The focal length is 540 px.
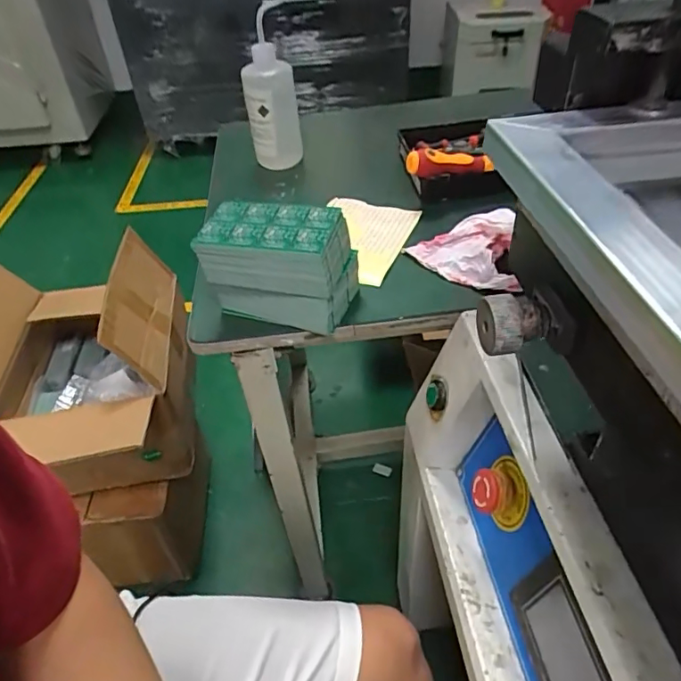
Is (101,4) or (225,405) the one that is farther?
(101,4)

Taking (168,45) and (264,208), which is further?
(168,45)

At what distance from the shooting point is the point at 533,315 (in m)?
0.301

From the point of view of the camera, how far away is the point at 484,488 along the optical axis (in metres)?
0.480

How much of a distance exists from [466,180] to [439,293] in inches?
7.90

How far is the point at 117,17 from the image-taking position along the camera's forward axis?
2096 millimetres

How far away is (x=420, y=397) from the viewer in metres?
0.592

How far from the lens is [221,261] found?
0.511 metres

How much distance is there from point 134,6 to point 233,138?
1661 mm

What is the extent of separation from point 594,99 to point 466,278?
283mm

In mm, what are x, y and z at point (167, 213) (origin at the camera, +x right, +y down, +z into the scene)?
(-667, -489, 2065)

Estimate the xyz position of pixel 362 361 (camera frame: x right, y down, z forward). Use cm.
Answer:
(6.6, 6.3, 162.4)

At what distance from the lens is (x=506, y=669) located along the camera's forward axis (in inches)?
17.08

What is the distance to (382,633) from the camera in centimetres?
55.4

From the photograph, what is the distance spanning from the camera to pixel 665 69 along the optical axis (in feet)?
0.955

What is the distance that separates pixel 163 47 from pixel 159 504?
2.077m

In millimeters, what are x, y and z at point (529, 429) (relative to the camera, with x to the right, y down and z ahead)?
(151, 71, 428)

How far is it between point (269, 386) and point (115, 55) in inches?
93.06

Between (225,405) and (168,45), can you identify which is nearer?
(225,405)

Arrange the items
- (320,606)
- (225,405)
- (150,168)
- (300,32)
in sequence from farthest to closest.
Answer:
(150,168) > (300,32) > (225,405) > (320,606)

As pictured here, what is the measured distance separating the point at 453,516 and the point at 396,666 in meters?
0.162

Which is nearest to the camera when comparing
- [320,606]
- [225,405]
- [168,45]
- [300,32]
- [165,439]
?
[320,606]

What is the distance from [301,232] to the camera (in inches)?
19.96
